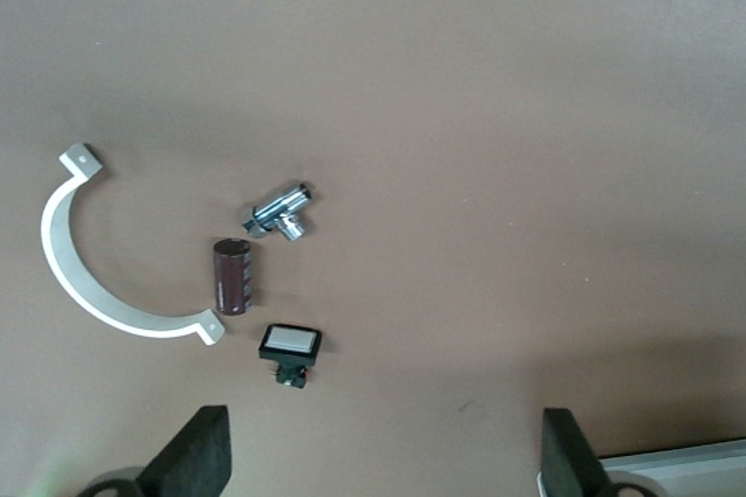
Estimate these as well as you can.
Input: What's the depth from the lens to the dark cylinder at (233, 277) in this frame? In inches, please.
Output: In camera coordinates, the dark cylinder at (233, 277) has a depth of 17.4 inches.
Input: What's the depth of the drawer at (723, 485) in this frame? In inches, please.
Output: In camera coordinates, the drawer at (723, 485) has a depth of 20.2 inches.
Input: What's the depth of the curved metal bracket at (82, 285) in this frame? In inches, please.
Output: In camera coordinates, the curved metal bracket at (82, 285) has a depth of 18.4 inches.
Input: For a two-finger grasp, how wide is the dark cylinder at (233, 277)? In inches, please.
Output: Measured across, the dark cylinder at (233, 277) comes to 1.2 inches.
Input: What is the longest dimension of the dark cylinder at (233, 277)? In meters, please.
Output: Measured end to end, the dark cylinder at (233, 277) is approximately 0.067 meters.
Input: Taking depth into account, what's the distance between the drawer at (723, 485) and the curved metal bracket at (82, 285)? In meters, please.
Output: Straight-line distance, the drawer at (723, 485) to the curved metal bracket at (82, 285): 0.630 meters.
